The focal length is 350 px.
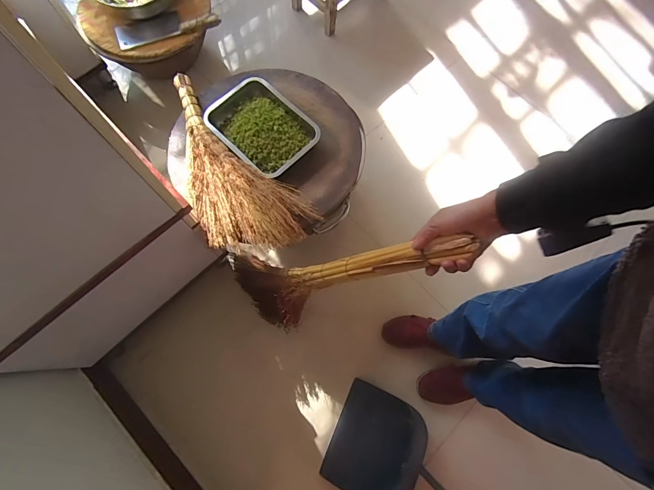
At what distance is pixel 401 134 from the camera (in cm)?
127.9

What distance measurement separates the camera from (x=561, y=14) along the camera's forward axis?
144.8cm

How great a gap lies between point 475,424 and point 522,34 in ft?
5.32

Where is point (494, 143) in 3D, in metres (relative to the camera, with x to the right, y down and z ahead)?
(0.596, -0.360, 1.236)

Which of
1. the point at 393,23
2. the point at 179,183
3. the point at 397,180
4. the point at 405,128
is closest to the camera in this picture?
the point at 179,183

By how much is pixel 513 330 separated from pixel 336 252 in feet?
2.00

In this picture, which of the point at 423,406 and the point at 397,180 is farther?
the point at 397,180

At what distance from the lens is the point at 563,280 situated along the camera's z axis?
52.4cm

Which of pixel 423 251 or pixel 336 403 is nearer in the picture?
pixel 423 251

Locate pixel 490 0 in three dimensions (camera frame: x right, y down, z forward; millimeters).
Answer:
(696, -1041, 1477)

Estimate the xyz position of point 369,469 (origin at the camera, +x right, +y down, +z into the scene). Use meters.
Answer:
(0.110, 0.584, 0.905)

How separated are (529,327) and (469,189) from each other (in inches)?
28.80

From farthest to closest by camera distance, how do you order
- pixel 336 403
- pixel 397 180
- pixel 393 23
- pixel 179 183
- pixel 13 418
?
pixel 393 23, pixel 397 180, pixel 336 403, pixel 179 183, pixel 13 418

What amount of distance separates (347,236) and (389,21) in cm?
95.9

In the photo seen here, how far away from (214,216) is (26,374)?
46.4cm

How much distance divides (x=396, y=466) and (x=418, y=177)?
0.86 meters

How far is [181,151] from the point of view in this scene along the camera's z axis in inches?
34.21

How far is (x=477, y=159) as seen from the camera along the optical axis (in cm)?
119.5

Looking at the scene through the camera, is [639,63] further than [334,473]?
Yes

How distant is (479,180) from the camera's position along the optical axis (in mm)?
1188

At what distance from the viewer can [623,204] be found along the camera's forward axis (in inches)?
12.81

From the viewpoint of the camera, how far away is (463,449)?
921mm

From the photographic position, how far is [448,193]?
117.6cm
